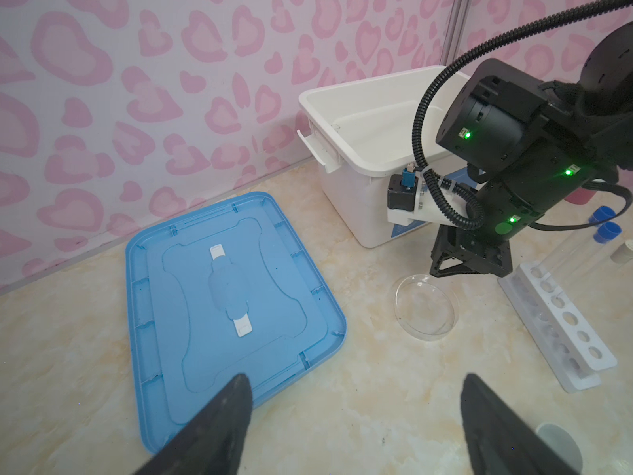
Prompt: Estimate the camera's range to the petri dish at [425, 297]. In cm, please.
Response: Estimated at 40 centimetres.

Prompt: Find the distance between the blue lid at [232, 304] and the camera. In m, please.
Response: 0.38 metres or so.

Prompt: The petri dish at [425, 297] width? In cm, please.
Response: 9 centimetres, roughly.

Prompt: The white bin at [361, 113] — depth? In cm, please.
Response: It's roughly 50 centimetres from the lens.

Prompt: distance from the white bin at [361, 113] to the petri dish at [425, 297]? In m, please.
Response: About 0.33 metres.

